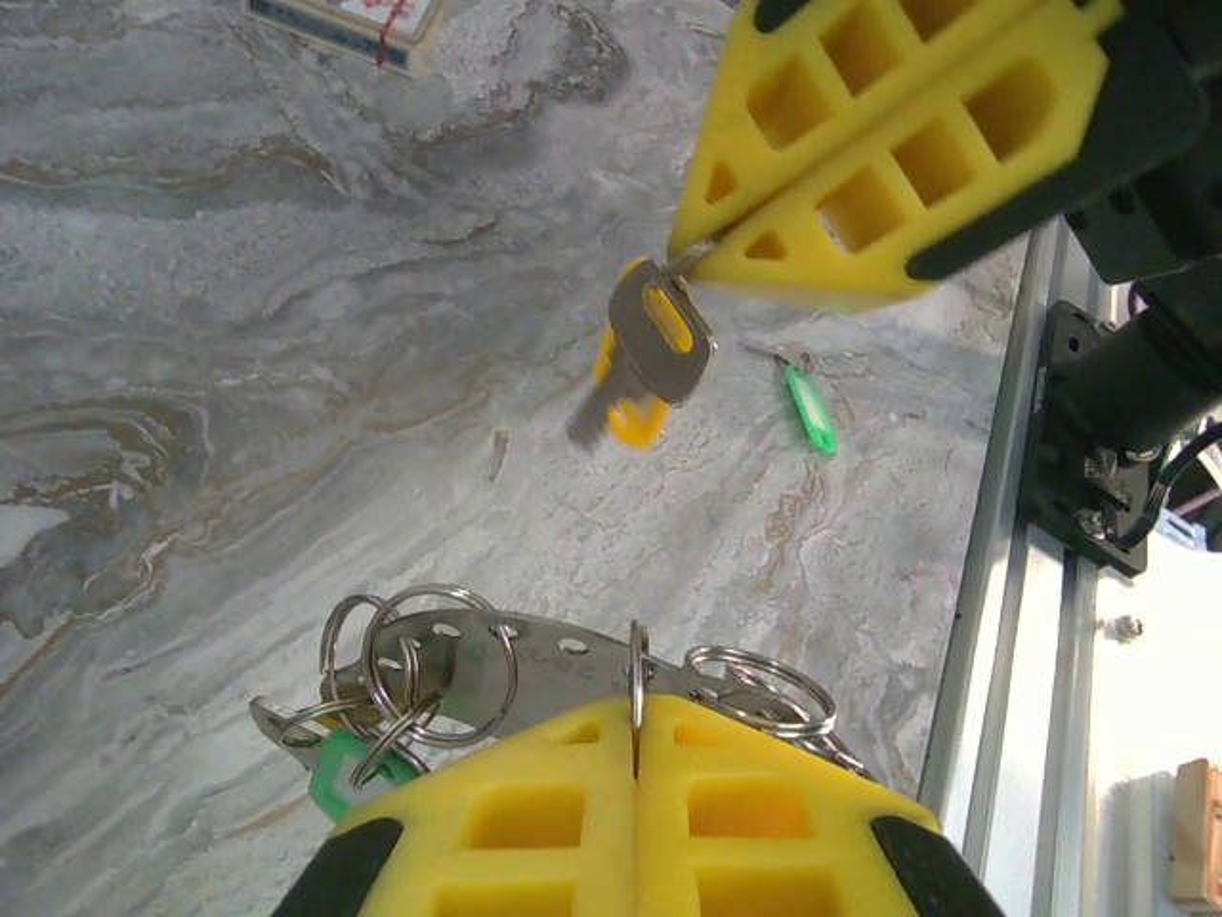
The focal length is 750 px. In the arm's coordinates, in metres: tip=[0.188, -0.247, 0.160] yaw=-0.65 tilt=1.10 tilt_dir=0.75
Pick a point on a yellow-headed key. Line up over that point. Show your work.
Yellow-headed key: pixel (655, 344)
Going straight down, the gripper lands at: (460, 882)
Error right in the image ≈ 0.005 m
Error up in the image ≈ 0.070 m
Image right, in the arm's axes = (cos(yaw), sin(yaw)) = (cos(-0.65), sin(-0.65)) = (0.796, -0.605)
Image up, in the arm's axes = (-sin(yaw), cos(yaw)) = (0.605, 0.796)
Move = error right × image right + error up × image up = 0.005 × (0.796, -0.605) + 0.070 × (0.605, 0.796) = (0.046, 0.053) m
Target = tip + move = (0.188, -0.247) + (0.046, 0.053) = (0.234, -0.194) m
Distance to move = √(0.046² + 0.053²) = 0.070 m
Already lined up (within 0.02 m)? 0.070 ≥ 0.02, so no
